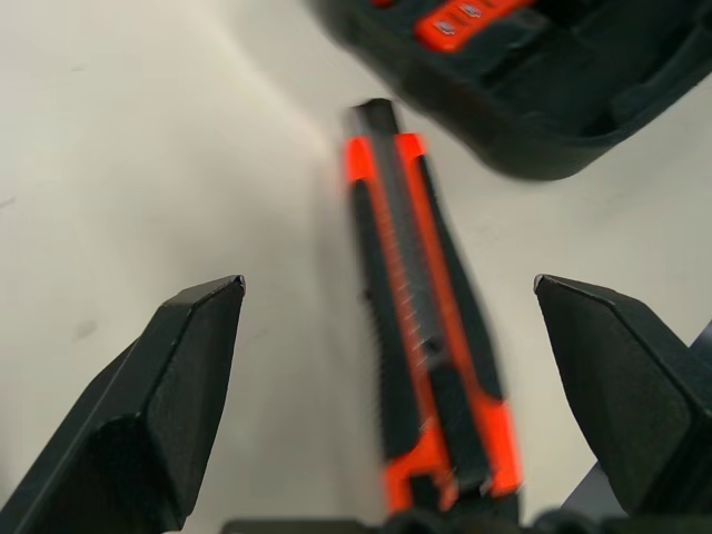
<question>depth of the knife at x=428, y=367
Use metres.</question>
<answer>0.121 m.</answer>
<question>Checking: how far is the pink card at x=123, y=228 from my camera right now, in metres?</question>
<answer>The camera can't see the pink card from here.</answer>
